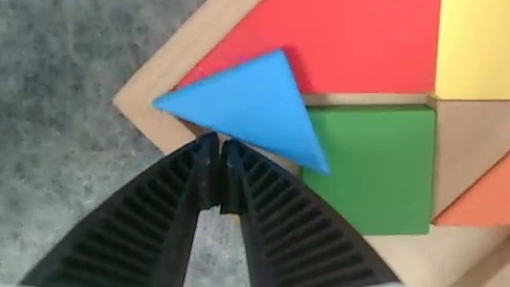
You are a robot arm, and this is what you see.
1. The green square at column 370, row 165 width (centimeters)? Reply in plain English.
Edge to edge, the green square at column 370, row 165 spans 4 centimeters.
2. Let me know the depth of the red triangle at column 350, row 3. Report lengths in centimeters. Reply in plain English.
From the viewpoint of this photo, the red triangle at column 350, row 3 is 12 centimeters away.
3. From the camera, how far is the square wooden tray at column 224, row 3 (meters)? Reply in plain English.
The depth of the square wooden tray at column 224, row 3 is 0.12 meters.
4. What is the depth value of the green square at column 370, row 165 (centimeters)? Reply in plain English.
The green square at column 370, row 165 appears at a camera distance of 13 centimeters.
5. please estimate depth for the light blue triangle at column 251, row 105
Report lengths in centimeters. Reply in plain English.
Seen from the camera, the light blue triangle at column 251, row 105 lies at a depth of 12 centimeters.
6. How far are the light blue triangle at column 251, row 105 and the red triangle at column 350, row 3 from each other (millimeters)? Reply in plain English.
From the light blue triangle at column 251, row 105 to the red triangle at column 350, row 3 it is 37 millimeters.
